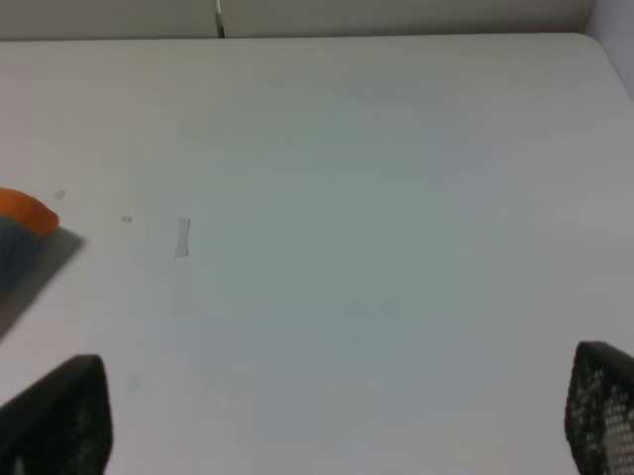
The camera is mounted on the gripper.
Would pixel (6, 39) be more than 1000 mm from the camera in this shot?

No.

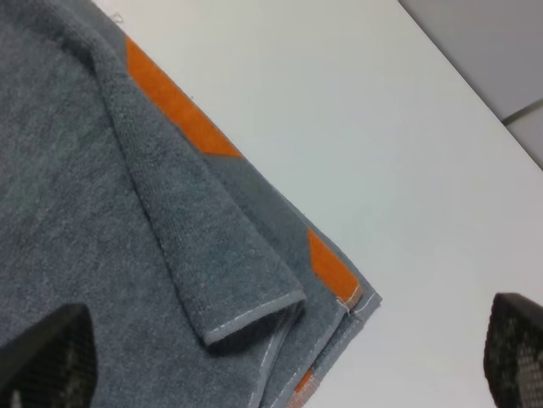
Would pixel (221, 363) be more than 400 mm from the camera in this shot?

No.

